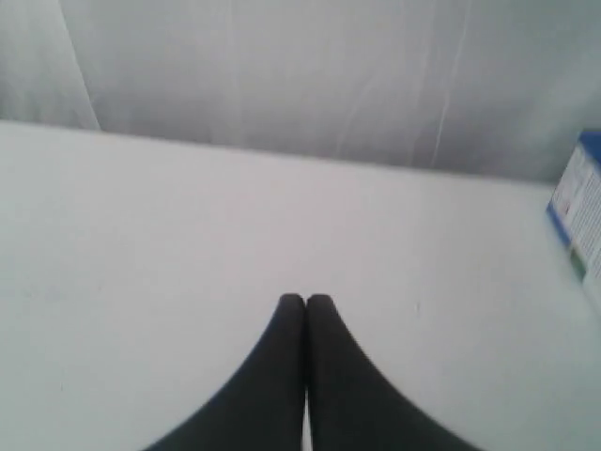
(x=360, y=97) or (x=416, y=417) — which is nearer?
(x=416, y=417)

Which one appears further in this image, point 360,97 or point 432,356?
point 360,97

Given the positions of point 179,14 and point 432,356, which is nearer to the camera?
point 432,356

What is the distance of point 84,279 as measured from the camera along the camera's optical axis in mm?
484

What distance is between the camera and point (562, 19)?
1.687 feet

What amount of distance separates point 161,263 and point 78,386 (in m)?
0.15

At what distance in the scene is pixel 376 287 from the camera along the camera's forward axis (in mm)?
483

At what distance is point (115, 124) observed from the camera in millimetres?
681

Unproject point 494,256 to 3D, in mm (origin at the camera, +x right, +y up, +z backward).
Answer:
(220, -58, -523)

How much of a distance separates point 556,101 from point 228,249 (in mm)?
438

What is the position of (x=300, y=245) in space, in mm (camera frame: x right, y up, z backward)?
(1, -47, -526)

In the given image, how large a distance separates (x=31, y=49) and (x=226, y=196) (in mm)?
329

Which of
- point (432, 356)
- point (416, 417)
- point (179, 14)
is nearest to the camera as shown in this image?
point (416, 417)

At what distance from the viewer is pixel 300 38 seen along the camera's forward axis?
1.847ft

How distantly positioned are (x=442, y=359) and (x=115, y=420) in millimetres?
286

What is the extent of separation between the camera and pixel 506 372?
0.42 m

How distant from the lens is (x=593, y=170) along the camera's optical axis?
0.49m

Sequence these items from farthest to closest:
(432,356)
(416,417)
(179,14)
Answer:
(179,14), (432,356), (416,417)

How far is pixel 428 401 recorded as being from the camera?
39.5cm

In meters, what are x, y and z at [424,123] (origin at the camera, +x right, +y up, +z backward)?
(0.168, 0.108, -0.617)

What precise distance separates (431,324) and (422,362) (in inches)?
1.65

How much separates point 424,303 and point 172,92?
16.78 inches

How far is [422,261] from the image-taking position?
511mm
